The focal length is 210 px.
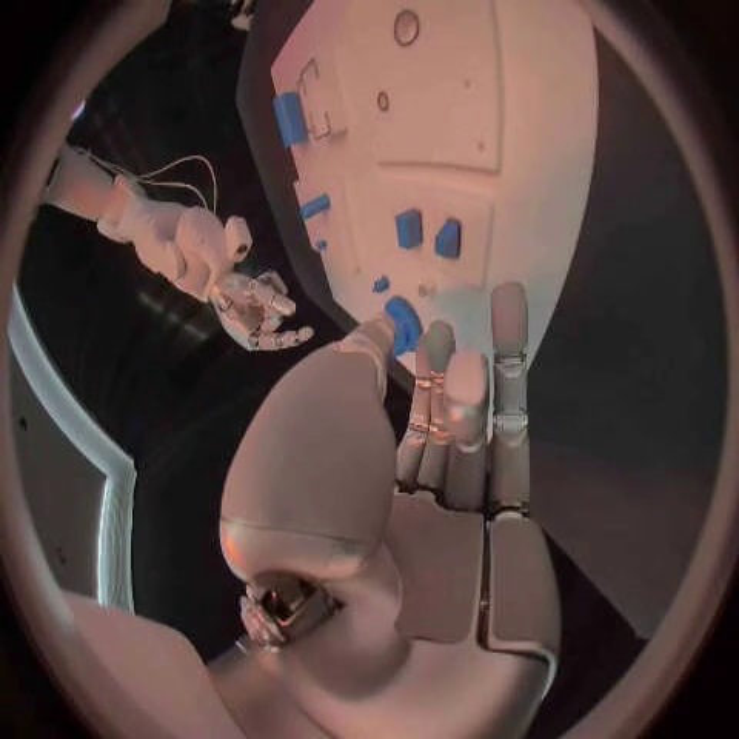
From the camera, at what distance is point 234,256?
26.4 centimetres

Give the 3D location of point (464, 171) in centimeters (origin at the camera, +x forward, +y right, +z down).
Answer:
(10.5, 6.1, -10.4)

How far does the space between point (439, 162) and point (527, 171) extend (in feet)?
0.190

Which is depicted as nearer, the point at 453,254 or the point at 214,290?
the point at 453,254

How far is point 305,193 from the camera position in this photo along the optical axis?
0.946ft

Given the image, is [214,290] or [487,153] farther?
[214,290]

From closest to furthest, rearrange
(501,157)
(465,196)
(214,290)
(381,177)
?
(501,157) < (465,196) < (381,177) < (214,290)

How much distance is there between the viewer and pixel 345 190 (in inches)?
8.34

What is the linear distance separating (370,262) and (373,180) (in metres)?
0.090

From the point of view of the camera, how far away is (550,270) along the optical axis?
93 millimetres

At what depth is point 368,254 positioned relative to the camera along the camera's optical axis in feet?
0.814

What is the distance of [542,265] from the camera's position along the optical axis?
3.78 inches

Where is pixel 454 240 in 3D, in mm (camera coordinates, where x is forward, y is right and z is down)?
(129, 58, -72)

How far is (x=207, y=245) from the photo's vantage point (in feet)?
0.763

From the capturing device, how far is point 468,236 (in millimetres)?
126

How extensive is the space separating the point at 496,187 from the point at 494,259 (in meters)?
0.041

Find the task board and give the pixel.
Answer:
[508,139]

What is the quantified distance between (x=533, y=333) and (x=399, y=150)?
151 millimetres
